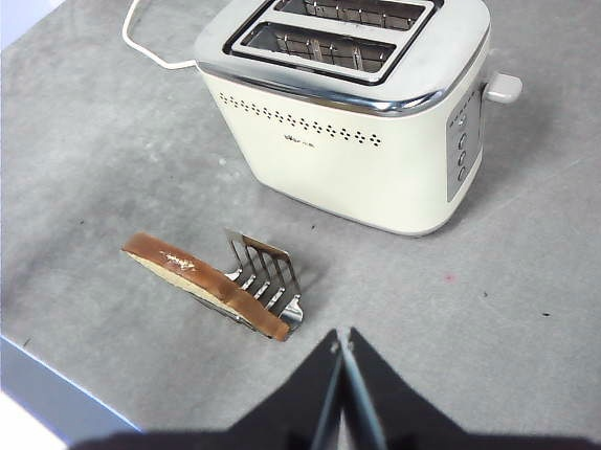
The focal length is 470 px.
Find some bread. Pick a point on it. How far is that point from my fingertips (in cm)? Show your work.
Where the fingertips would meet: at (347, 362), depth ~ 12.3 cm
Bread: at (204, 284), depth ~ 33.3 cm
Forward = object depth - fingertip depth = 33.3 - 12.3 = 21.0 cm
Right of the fingertips ~ -9.9 cm
Down from the fingertips ~ -0.5 cm
Straight-line distance = sqrt(forward**2 + right**2 + down**2) = sqrt(21.0**2 + (-9.9)**2 + (-0.5)**2) = 23.2 cm
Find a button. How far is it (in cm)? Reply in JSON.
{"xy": [463, 138], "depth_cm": 40.6}
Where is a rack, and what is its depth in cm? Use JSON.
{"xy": [267, 274], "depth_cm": 48.7}
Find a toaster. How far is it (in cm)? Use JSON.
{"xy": [356, 105], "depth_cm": 35.0}
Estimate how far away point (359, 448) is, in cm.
10.0
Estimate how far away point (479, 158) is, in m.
0.480
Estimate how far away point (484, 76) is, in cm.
39.2
